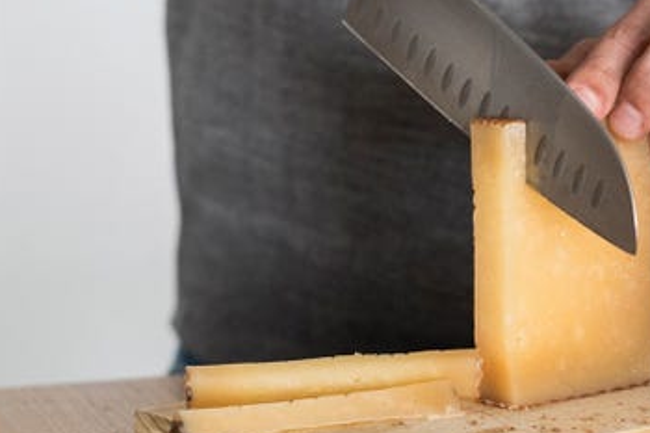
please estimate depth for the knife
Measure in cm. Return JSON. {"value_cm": 117.8}
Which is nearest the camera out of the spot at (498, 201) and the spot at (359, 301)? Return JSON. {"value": "spot at (498, 201)"}
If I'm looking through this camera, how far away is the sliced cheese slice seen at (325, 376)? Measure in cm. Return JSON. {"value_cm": 112.6}
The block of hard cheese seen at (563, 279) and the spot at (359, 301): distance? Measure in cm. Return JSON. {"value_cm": 30.1}
